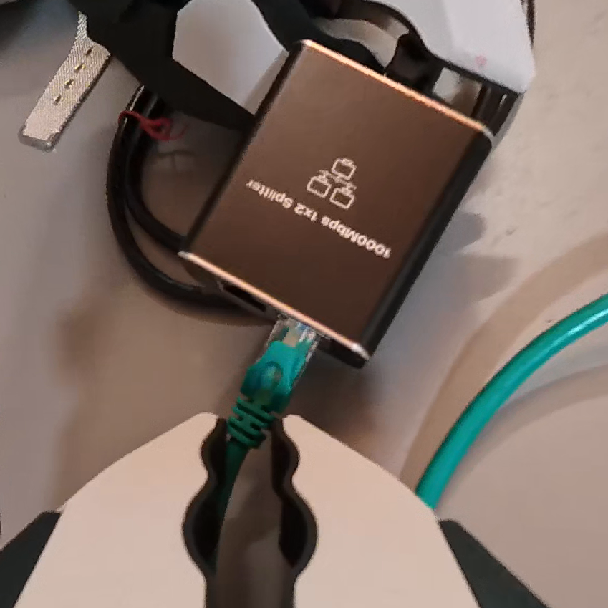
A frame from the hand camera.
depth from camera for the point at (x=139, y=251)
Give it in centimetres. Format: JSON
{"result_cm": 20.4}
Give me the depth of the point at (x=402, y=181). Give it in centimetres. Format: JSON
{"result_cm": 14.2}
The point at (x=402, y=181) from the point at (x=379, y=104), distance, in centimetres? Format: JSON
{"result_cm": 1.9}
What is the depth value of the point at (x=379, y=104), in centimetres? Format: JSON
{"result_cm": 14.8}
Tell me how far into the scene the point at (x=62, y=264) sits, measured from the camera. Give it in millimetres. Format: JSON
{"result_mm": 218}
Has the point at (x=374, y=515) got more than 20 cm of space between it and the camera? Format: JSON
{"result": false}
